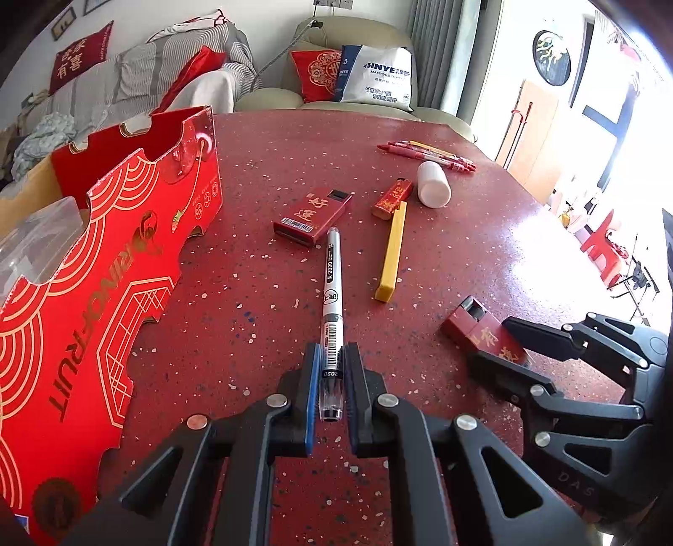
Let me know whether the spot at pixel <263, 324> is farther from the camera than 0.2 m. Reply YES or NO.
NO
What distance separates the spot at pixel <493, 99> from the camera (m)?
0.933
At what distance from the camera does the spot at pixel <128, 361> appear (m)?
0.111
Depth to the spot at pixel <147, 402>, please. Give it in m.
0.099
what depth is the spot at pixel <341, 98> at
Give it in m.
0.888
